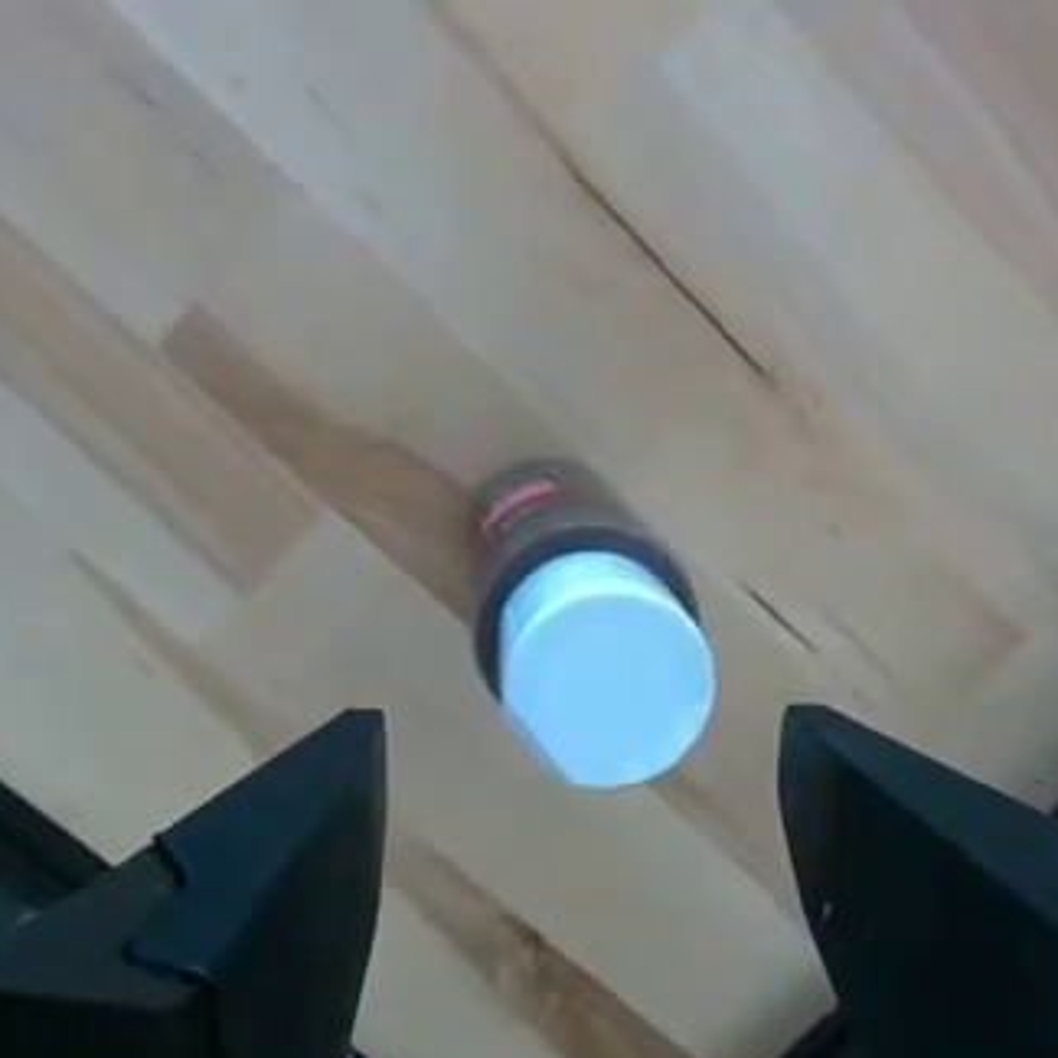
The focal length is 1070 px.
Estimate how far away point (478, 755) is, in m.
0.24
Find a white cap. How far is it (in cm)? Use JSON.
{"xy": [602, 648], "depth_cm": 13.3}
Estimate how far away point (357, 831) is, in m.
0.09
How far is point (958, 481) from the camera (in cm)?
23.2
